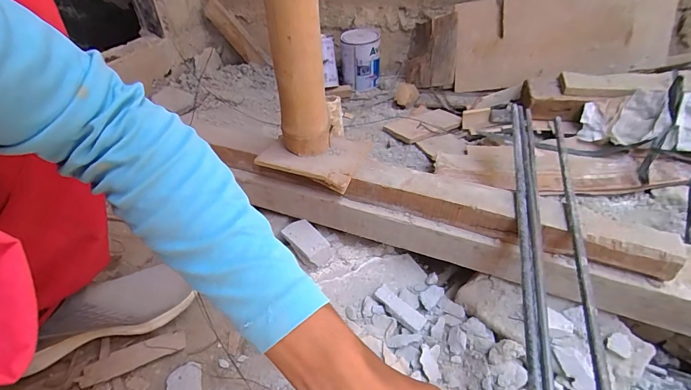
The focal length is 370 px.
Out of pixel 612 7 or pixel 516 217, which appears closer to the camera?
pixel 516 217

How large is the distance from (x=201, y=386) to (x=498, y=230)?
0.435m

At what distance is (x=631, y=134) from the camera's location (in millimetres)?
684

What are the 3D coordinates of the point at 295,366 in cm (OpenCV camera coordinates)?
(-3.2, 11.0, 22.9)

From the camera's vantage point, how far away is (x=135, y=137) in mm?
240

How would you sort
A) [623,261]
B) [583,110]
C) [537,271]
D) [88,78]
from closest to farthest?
[88,78]
[537,271]
[623,261]
[583,110]

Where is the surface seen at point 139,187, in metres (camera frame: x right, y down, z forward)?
(-0.140, -0.005, 0.239)

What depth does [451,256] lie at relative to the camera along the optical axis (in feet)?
1.657

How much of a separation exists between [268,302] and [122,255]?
53.5cm

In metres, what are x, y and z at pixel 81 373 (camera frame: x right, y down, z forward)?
(-0.362, 0.245, 0.465)

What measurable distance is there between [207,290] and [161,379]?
1.092 ft

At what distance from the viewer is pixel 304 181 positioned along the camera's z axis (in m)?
0.568

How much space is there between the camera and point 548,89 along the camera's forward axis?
0.771m

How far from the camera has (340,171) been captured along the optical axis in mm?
530

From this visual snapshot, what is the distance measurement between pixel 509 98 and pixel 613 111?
0.608 feet

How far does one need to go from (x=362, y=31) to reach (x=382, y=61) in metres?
0.153

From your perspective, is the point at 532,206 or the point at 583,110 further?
the point at 583,110

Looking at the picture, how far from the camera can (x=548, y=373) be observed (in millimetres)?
299

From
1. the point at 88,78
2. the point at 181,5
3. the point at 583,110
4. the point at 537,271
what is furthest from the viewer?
the point at 181,5

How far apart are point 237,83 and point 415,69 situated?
52.4cm

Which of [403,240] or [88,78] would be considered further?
[403,240]

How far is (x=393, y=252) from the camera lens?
571mm

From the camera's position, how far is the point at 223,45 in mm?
1206
